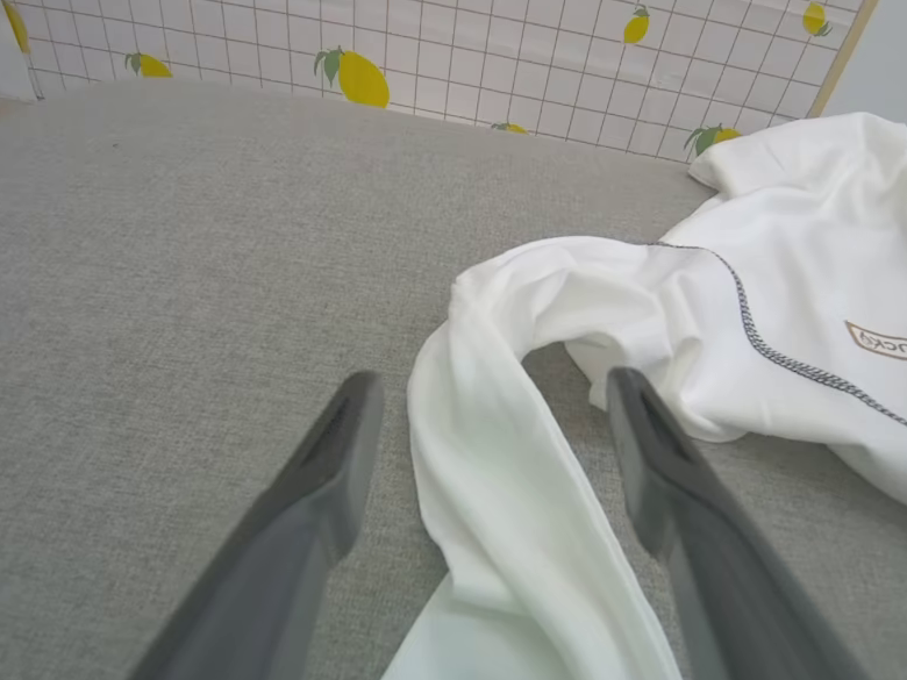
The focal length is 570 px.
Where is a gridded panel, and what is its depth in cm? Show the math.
Pixel: (454, 20)
Edge pixels: (30, 56), (850, 56)
Apparent span = 850 − 30 = 820 px
Actual span ≈ 123.0 cm
Distance = focal length × actual span ÷ apparent span = 570 × 123.0 ÷ 820 = 85.5 cm
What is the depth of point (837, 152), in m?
0.367
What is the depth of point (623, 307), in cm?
16.5
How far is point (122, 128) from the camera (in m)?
0.321
